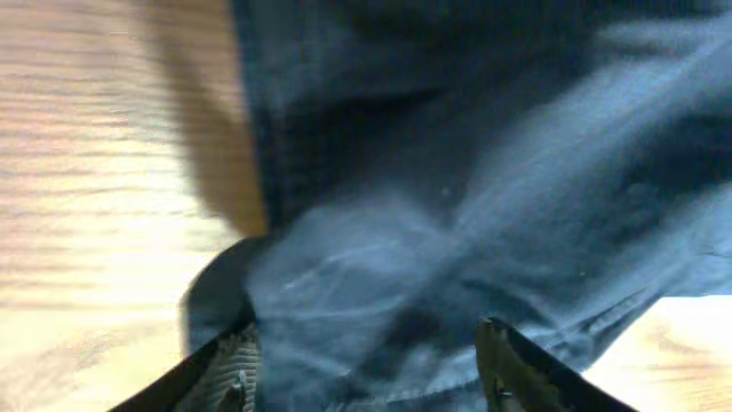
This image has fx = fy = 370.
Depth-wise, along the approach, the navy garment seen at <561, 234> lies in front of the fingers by 5.5 centimetres.
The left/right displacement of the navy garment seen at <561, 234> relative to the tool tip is 7.6 centimetres to the right.
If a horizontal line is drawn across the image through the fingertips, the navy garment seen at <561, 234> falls above it.
